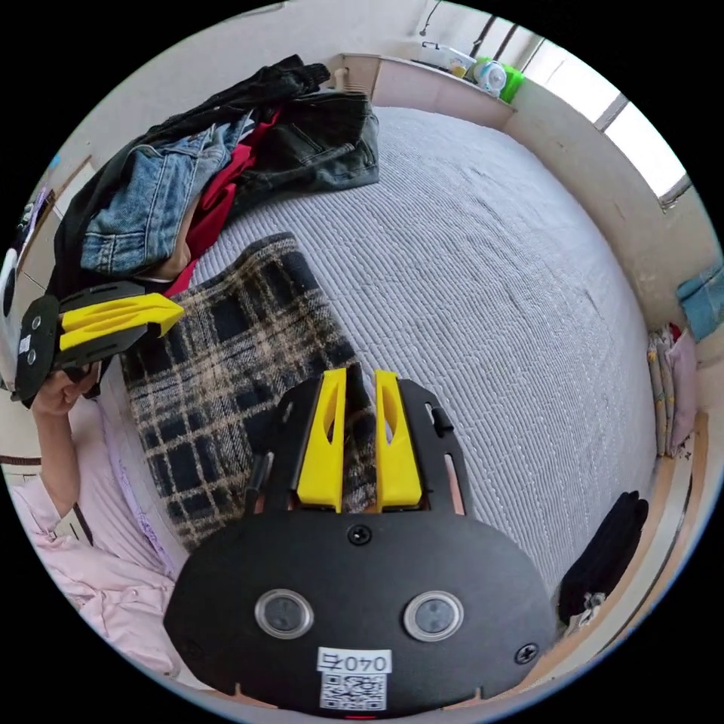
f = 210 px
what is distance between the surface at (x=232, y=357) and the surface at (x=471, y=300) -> Approximately 29.3cm.
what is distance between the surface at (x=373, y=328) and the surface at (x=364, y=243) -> Approximately 12.2cm.
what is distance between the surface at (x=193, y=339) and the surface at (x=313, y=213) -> Approximately 22.4cm.
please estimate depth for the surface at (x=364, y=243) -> 24.5cm, roughly.
